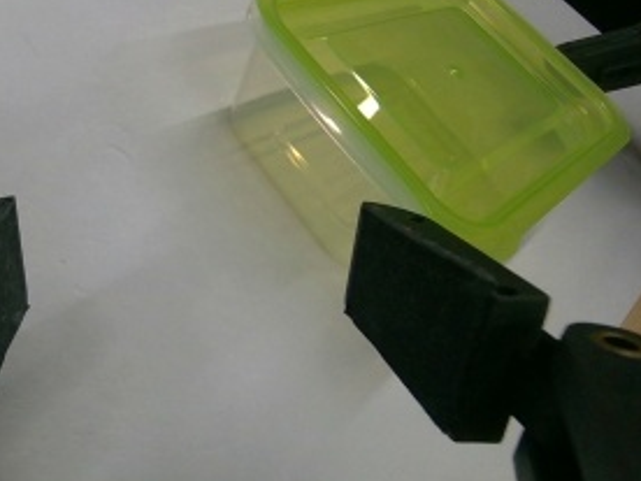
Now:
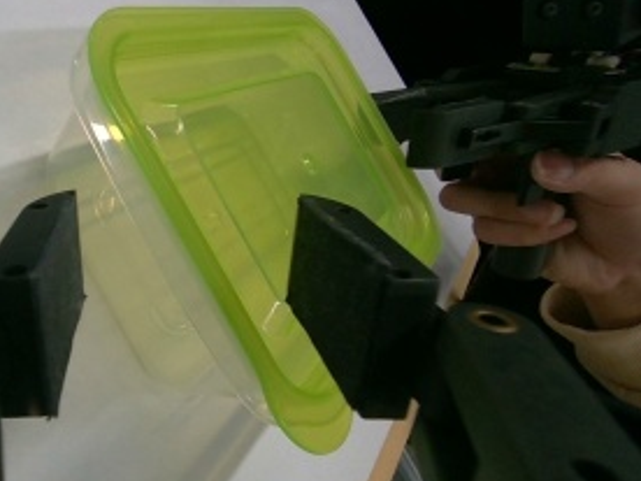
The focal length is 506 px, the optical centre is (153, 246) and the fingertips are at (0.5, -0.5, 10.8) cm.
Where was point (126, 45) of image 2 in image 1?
out of view
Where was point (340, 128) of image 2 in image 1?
[486, 45]
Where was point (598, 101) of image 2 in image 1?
out of view
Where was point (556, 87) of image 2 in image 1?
out of view
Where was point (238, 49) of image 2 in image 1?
out of view
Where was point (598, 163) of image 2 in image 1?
out of view
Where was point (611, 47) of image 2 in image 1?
out of view
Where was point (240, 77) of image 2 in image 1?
[385, 15]
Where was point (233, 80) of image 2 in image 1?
[376, 20]
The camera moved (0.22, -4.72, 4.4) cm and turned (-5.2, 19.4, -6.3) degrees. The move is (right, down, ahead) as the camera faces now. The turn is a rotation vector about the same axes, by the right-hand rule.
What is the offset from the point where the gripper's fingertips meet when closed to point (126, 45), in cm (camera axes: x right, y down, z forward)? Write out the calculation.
In image 1: out of view, so can't triangulate
Depth ≈ 12.5 cm
Right of the camera = (x − centre x) × depth / focal length = (126 − 153) × 12.5 / 506 = -0.7 cm
Down from the camera = (y − centre y) × depth / focal length = (45 − 246) × 12.5 / 506 = -5.0 cm
Offset = (right, down, depth) − fingertips = (-0.7, -5.0, 12.5) − (0.5, -0.5, 10.8) = (-1.2, -4.5, 1.7) cm
Would closing now pinch that exact spot? no
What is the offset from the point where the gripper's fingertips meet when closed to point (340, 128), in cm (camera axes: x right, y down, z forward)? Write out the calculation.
In image 1: (486, 45)
Lens distortion: small
Corrected for the turn = (486, 45) rotated by (5.2, -19.4, 6.3) degrees = (305, 50)
Disparity in y = 50 − 128 = -78 px
Pixels from centre = 50 − 246 = -196 px
Depth = (focal length × move down − pixels from centre × move ahead) / disparity = (506 × (-4.72) − (-196) × 4.4) / (-78) = (-2388.32 − (-862.4)) / (-78) = -1525.92 / (-78) = 19.6 cm
Right of the camera = (x − centre x) × depth / focal length = (340 − 153) × 19.6 / 506 = 7.2 cm
Down from the camera = (y − centre y) × depth / focal length = (128 − 246) × 19.6 / 506 = -4.6 cm
Offset = (right, down, depth) − fingertips = (7.2, -4.6, 19.6) − (0.5, -0.5, 10.8) = (6.7, -4.1, 8.8) cm
Would closing now pinch that exact spot? no
